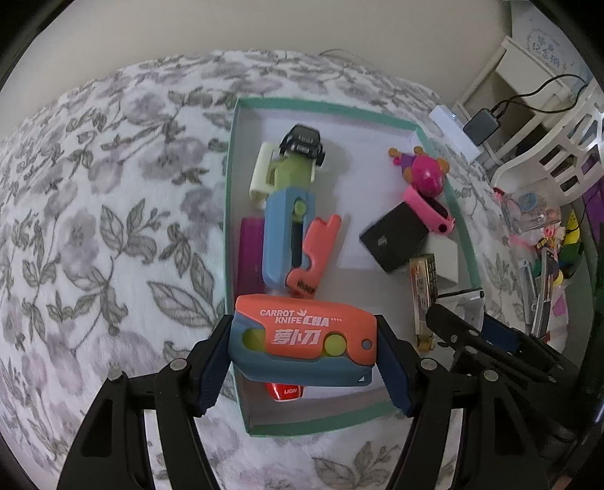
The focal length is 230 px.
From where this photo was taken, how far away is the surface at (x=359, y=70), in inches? 12.6
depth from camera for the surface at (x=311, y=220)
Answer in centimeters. 16.1
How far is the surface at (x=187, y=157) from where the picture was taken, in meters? 0.194
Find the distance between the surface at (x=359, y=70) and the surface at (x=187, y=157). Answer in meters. 0.363
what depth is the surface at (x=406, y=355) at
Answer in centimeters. 8.1
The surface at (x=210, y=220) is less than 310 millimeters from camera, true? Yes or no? yes
